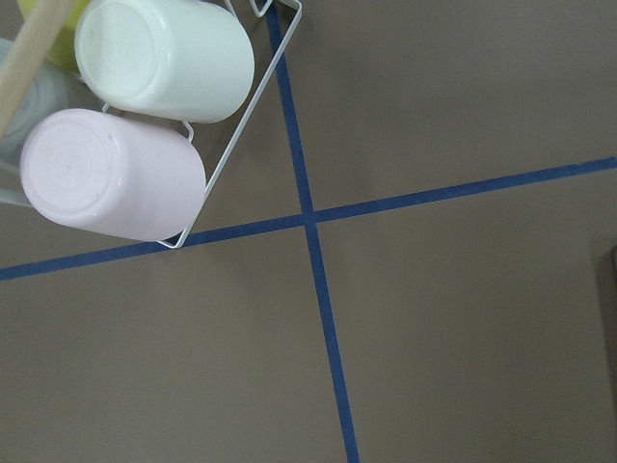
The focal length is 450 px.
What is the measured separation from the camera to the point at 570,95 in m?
0.382

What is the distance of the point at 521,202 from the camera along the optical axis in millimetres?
381

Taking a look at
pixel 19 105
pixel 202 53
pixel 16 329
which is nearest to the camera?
pixel 19 105

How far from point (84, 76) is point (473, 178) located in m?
0.298

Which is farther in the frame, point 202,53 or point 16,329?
point 16,329

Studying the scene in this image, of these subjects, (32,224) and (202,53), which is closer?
(202,53)

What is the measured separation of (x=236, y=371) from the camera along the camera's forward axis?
376mm

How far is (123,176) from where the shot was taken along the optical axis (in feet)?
0.711

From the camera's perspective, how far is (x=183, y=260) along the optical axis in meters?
0.376

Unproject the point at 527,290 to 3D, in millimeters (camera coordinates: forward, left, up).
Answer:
(380, -186, -48)

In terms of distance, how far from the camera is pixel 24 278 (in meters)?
0.374

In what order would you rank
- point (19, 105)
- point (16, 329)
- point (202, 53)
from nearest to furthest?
point (19, 105), point (202, 53), point (16, 329)

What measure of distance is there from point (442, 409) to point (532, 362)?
87 mm

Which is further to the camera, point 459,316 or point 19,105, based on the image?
point 459,316

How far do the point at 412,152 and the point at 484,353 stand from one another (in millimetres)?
180

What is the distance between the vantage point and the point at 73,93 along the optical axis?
0.816ft

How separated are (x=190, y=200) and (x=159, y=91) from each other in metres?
0.072

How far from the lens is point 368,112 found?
0.379m

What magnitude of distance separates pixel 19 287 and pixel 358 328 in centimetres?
28.5

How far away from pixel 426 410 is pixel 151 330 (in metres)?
0.241

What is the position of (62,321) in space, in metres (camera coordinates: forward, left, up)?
(0.374, 0.206, -0.073)

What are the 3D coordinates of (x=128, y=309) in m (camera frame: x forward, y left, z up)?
(0.375, 0.151, -0.063)

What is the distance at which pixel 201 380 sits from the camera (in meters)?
0.376
